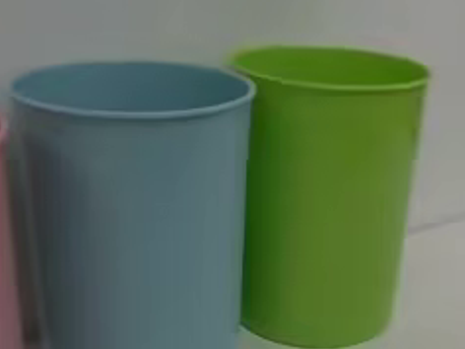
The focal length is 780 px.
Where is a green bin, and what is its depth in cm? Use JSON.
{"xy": [332, 160], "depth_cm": 58.1}
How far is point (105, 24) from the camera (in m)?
0.58
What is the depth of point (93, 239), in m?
0.49
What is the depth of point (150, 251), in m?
0.50
